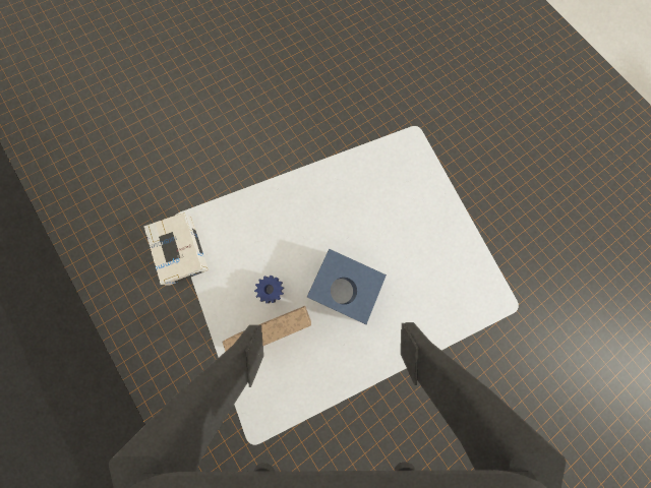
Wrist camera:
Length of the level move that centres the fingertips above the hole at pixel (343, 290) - 44 mm
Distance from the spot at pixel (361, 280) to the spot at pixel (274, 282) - 123 mm
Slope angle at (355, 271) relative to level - 0 degrees
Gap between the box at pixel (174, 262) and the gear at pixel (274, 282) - 77 mm
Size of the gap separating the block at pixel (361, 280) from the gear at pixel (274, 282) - 35 mm
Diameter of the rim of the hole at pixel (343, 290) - 37 mm
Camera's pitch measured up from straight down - 12 degrees
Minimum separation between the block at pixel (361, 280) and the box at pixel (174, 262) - 151 mm
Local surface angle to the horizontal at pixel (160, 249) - 0 degrees
